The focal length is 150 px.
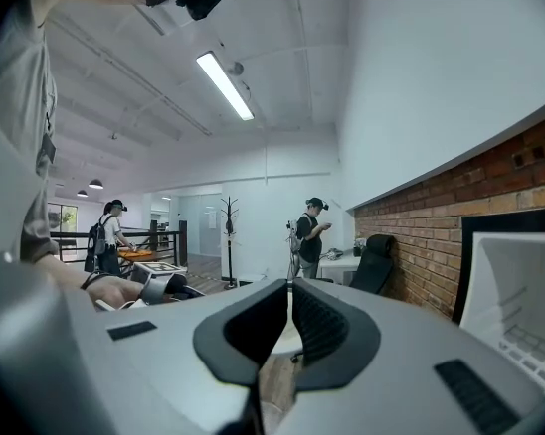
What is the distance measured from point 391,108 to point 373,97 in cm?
31.7

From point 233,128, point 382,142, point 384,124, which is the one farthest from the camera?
point 233,128

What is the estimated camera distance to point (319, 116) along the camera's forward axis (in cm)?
226.3

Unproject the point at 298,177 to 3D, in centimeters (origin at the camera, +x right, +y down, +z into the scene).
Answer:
(48.3, -74.8, 268.4)

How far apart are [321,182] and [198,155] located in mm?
2948

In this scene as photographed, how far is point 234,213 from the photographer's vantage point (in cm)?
304.2

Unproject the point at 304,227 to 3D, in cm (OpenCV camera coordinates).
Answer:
(41.5, 13.8, 190.4)

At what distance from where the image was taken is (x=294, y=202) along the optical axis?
270.5 centimetres

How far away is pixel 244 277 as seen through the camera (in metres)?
2.764

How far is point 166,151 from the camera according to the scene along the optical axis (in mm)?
3667

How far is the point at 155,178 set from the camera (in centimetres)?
375.4

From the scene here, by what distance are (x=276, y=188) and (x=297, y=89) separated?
1.729 metres

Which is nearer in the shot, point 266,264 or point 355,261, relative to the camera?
point 355,261

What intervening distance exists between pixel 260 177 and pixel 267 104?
1.346 meters

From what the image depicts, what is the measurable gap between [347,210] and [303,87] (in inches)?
81.31

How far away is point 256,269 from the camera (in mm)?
2900

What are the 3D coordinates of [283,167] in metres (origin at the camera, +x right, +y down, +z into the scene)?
(0.209, -0.959, 2.758)

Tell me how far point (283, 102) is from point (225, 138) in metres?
1.618

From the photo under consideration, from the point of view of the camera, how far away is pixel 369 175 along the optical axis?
1134 mm

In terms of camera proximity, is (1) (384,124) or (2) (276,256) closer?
(1) (384,124)

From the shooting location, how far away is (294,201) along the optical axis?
2.706 metres

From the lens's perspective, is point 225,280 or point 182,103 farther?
point 225,280

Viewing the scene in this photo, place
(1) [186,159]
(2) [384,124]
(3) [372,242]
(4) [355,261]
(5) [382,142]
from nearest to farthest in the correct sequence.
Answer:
(2) [384,124]
(5) [382,142]
(3) [372,242]
(4) [355,261]
(1) [186,159]
